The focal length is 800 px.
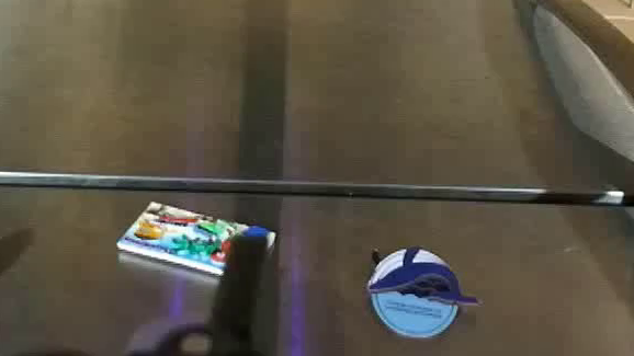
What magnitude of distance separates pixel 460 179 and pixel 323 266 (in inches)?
5.61

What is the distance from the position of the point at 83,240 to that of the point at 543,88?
1.340 ft

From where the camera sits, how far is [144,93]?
62.2 cm

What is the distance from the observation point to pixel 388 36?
28.93 inches

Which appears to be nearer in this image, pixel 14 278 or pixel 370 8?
pixel 14 278

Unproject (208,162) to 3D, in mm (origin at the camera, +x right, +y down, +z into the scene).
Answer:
(-74, -11, 554)

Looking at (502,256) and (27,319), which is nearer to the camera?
(27,319)

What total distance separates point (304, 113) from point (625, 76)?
25.6 centimetres

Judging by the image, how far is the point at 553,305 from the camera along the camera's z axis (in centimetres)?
47.1

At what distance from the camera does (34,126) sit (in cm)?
57.2

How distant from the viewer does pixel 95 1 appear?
0.738 meters

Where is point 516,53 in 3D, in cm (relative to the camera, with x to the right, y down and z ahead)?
(18.3, -11.5, 73.7)

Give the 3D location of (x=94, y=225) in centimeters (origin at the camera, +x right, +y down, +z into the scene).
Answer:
(-13.5, 2.9, 49.2)

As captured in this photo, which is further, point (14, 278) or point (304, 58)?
point (304, 58)

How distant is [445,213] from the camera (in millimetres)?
533

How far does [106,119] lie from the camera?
1.924 ft

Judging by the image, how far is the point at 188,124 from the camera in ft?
1.943

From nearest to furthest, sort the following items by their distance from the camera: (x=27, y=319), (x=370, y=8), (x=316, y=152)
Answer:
(x=27, y=319), (x=316, y=152), (x=370, y=8)

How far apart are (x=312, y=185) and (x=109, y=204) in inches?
5.22

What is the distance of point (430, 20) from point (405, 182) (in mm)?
271

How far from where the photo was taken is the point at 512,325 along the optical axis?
0.452 meters

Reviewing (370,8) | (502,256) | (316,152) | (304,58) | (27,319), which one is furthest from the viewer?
(370,8)

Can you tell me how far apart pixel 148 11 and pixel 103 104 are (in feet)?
0.529
